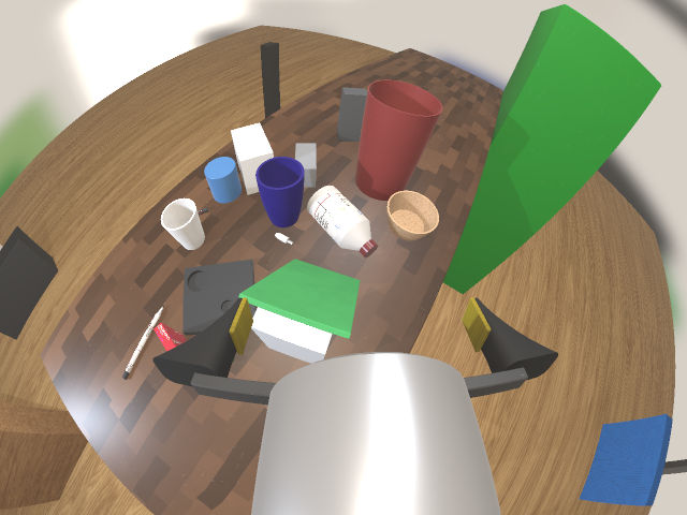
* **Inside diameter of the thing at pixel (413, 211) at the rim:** 3.7 inches
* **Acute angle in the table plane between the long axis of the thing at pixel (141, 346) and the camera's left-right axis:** 67°
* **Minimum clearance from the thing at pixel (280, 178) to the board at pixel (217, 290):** 3.1 inches
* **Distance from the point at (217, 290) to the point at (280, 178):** 8.5 inches
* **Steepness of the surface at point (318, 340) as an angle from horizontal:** 0°
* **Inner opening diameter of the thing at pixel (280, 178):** 2.7 inches
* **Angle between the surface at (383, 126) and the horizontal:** 88°
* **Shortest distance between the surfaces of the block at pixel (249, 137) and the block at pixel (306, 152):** 1.5 inches
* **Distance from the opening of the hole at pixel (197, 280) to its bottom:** 0.3 inches
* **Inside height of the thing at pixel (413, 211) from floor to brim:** 1.6 inches
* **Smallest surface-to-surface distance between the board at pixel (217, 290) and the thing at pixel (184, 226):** 1.6 inches
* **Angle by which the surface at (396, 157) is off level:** 88°
